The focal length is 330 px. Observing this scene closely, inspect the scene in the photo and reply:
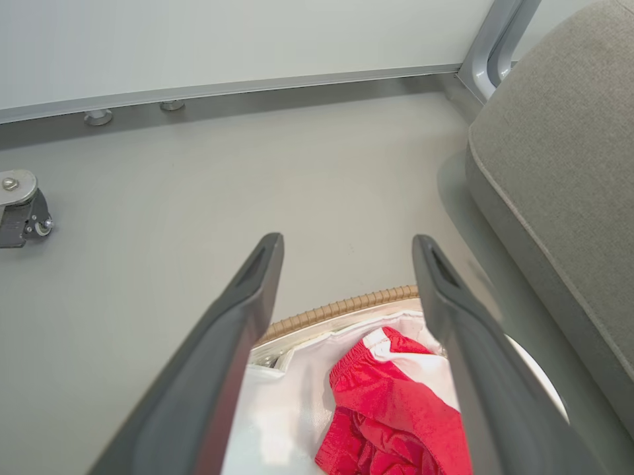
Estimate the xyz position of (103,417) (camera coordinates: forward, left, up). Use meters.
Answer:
(0.329, 0.213, -0.180)

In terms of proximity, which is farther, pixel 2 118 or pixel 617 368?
pixel 2 118

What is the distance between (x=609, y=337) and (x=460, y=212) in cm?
26.1

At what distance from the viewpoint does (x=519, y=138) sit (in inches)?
13.76

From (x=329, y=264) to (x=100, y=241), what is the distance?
0.291 metres

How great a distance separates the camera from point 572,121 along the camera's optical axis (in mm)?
292

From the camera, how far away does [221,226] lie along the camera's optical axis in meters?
0.445

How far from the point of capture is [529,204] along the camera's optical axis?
0.360m

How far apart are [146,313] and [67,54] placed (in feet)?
1.027

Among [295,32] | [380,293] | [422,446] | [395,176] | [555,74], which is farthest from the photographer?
[395,176]

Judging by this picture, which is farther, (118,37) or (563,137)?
(118,37)

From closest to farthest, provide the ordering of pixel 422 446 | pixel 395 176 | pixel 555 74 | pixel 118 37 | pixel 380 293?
pixel 422 446
pixel 380 293
pixel 555 74
pixel 118 37
pixel 395 176

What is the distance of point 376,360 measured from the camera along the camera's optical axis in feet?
0.909

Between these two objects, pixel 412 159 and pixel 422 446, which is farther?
pixel 412 159

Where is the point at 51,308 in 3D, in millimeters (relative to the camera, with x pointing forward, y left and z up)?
(370, 298, -80)

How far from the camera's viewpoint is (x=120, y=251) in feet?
1.350

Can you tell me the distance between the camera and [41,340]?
0.354m

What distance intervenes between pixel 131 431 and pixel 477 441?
0.208ft

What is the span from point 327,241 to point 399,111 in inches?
13.25

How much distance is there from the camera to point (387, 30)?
491 millimetres

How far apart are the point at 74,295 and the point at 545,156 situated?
0.550 metres

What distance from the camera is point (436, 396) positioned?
244mm

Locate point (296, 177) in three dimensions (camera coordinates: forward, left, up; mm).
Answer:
(503, 31, 95)
